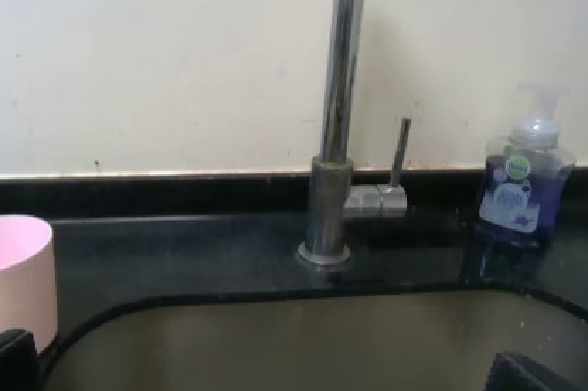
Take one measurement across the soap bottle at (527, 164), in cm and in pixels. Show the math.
True span ≈ 15.9 cm
Endpoints: (504, 240), (552, 85)
Apparent span = √((552 - 504)² + (240 - 85)²) = 162 px
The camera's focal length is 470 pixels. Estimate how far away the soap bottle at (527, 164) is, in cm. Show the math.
Distance = focal length · true span / apparent span = 470 · 15.9 / 162 = 46.1 cm
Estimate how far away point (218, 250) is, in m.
0.445
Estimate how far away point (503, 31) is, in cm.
47.4
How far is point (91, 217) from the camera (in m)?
0.487
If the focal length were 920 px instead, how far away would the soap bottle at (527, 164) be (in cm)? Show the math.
Distance = focal length · true span / apparent span = 920 · 15.9 / 162 = 90.3 cm
